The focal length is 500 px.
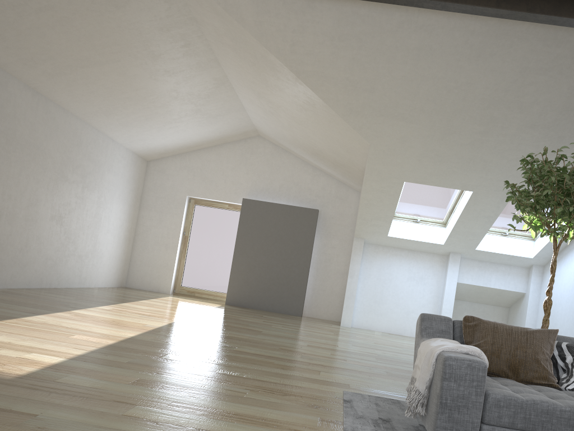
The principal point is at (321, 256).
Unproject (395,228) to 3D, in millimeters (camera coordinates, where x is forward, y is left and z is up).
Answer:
(9305, -1385, 526)

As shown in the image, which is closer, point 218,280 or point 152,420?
point 152,420

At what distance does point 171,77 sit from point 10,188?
2.71 metres

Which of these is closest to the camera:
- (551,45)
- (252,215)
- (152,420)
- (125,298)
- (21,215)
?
(152,420)

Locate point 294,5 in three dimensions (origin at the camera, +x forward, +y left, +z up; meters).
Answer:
(5.11, 0.28, 2.57)

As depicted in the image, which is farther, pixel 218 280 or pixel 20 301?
pixel 218 280

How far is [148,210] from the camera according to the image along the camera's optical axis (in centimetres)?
1079

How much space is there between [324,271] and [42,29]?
656cm

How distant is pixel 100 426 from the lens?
2.20m

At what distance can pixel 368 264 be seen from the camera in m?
9.68

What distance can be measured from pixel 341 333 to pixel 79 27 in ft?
18.1

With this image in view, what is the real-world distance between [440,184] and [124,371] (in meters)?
5.59

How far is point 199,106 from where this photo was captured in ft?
28.3

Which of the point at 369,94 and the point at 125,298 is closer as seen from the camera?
the point at 369,94

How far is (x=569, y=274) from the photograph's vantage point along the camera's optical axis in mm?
8325

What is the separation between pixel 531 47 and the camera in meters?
5.10

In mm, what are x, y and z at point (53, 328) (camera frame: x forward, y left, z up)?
(4439, 2391, -635)

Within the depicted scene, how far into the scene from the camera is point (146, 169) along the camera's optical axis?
35.5 feet

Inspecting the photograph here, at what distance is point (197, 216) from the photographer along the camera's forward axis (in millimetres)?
10949

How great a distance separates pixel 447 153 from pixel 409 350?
9.26 ft

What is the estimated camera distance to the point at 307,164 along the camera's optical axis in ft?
35.1

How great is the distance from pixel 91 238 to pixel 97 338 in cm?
533

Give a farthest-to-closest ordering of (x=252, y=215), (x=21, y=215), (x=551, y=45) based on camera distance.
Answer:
(x=252, y=215)
(x=21, y=215)
(x=551, y=45)
